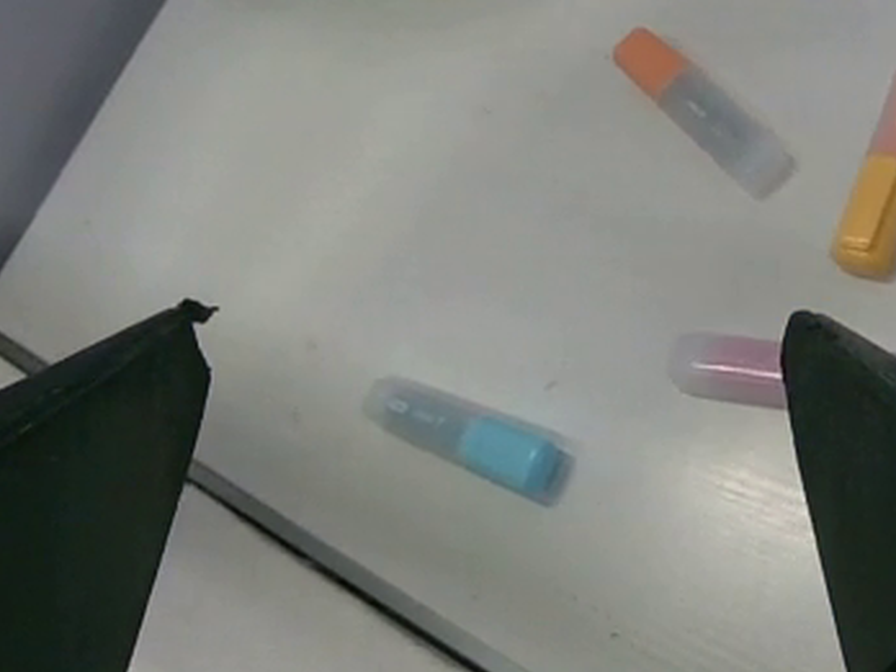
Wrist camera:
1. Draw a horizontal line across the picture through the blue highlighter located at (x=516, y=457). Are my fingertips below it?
No.
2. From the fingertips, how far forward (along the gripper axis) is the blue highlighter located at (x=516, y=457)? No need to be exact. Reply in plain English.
Along where the gripper points, the separation between its tips and the blue highlighter located at (x=516, y=457) is 11 cm.
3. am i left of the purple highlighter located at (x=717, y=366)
Yes
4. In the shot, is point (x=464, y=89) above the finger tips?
Yes.
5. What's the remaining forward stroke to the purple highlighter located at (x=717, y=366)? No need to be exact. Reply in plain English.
The gripper's remaining advance to be level with the purple highlighter located at (x=717, y=366) is 13 cm.
